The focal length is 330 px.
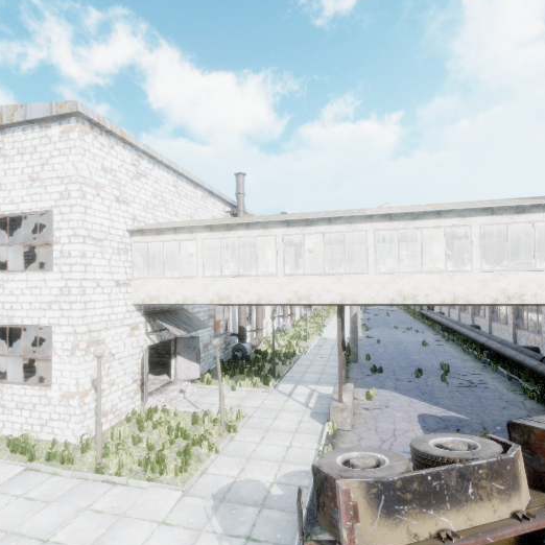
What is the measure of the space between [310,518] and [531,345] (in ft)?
65.5

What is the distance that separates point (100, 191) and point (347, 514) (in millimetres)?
12554

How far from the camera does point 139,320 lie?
14.2 meters

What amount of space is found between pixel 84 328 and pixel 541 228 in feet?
57.3

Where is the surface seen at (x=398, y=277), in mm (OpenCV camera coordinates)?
(4209, 167, 11100)

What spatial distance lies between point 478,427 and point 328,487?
10518 millimetres

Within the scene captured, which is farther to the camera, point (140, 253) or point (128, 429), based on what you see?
point (140, 253)

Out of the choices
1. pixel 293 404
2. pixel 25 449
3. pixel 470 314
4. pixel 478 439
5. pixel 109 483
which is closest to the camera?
pixel 478 439

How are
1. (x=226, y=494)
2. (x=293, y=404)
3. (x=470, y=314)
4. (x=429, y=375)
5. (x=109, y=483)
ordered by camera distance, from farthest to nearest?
(x=470, y=314)
(x=429, y=375)
(x=293, y=404)
(x=109, y=483)
(x=226, y=494)

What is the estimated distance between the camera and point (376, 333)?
111 ft

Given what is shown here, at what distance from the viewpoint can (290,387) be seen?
1670cm

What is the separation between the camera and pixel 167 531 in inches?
278

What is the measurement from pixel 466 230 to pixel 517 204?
370 cm

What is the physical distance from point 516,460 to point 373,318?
147 ft

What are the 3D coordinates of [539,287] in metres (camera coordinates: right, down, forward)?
(8.10, 0.47, 10.03)

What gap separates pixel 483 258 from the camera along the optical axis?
1130 inches

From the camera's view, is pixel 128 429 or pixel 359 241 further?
pixel 359 241

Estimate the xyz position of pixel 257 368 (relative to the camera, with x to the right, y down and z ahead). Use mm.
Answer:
(-930, 5979, 20797)

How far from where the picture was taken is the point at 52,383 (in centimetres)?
1145

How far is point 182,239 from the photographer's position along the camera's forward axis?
43.5 feet

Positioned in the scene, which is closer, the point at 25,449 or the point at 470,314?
the point at 25,449

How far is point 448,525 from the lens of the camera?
12.9ft

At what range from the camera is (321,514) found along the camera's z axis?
4.26 metres
